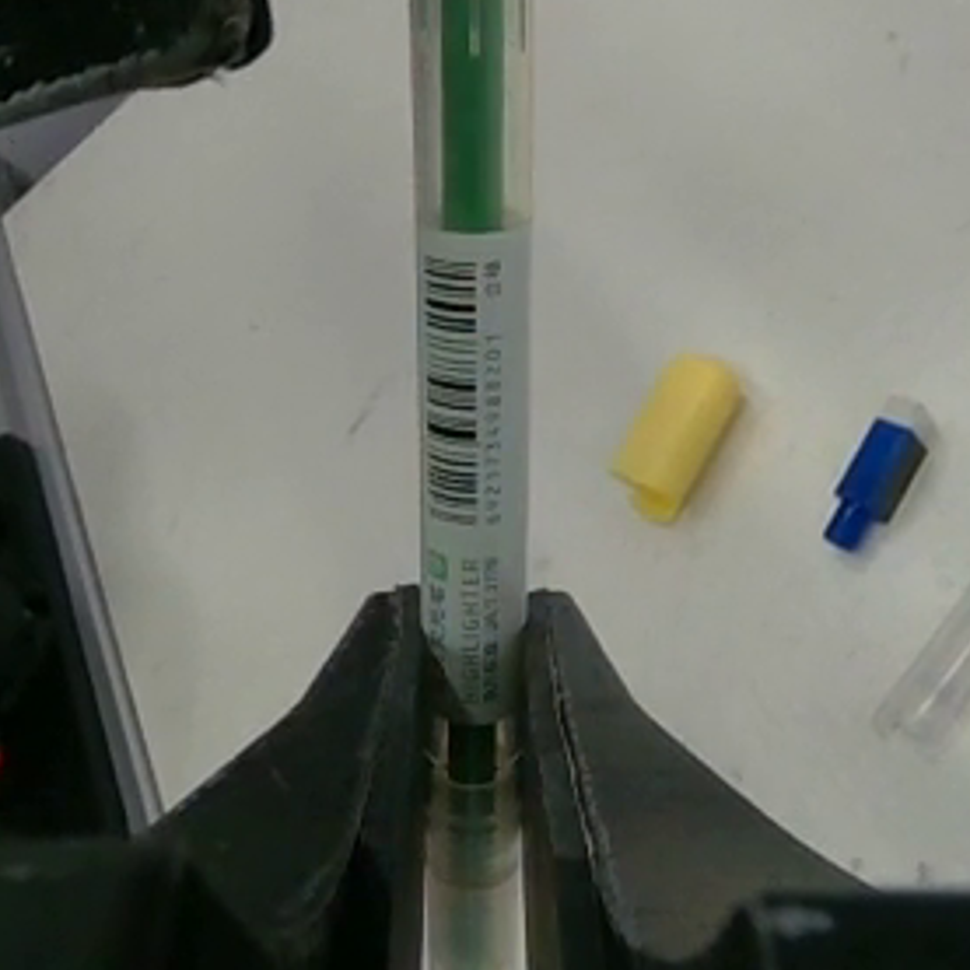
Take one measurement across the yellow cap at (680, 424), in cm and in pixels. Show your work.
Physical span: about 4.5 cm
Opposite edges: (637, 505), (716, 361)
Span in pixels = sqrt((716 - 637)^2 + (505 - 361)^2) = 164 px
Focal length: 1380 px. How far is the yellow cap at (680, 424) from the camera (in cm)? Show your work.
Depth = focal length * physical span / span in pixels = 1380 * 4.5 / 164 = 37.9 cm
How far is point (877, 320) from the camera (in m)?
0.373
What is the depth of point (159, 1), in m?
0.075
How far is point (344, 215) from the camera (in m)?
0.516
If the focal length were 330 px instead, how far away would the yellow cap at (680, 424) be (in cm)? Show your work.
Depth = focal length * physical span / span in pixels = 330 * 4.5 / 164 = 9.1 cm
